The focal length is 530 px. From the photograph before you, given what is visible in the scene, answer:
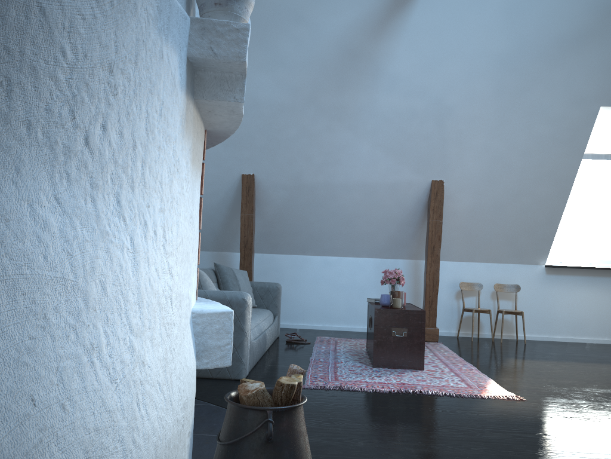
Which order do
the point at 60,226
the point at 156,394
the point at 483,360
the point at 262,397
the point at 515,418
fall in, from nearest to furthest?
1. the point at 60,226
2. the point at 156,394
3. the point at 262,397
4. the point at 515,418
5. the point at 483,360

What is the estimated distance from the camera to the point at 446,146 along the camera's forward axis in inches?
231

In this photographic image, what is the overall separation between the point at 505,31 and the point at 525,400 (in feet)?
11.3

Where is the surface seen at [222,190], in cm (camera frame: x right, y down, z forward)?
(-101, -47, 642)

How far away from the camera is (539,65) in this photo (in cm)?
526

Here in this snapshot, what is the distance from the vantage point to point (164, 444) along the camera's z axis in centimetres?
121

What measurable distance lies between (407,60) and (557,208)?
2597 mm

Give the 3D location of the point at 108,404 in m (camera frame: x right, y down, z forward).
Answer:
(-0.37, 0.33, 1.01)

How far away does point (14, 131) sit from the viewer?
102cm

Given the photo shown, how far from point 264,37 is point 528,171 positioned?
325 cm

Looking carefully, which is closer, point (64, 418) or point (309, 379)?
point (64, 418)

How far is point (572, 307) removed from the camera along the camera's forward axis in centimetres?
670

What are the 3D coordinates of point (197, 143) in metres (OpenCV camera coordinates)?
(-0.39, -0.31, 1.90)

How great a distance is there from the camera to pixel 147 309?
1288 millimetres

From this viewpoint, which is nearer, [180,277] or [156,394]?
[156,394]

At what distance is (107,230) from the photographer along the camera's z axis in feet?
3.91

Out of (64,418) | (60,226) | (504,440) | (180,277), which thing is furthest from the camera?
(504,440)

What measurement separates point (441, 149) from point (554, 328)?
111 inches

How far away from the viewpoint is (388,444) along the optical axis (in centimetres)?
249

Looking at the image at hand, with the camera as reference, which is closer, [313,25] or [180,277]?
[180,277]

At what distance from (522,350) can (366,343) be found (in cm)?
171

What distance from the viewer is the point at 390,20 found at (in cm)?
510

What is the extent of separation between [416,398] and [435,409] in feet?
0.83
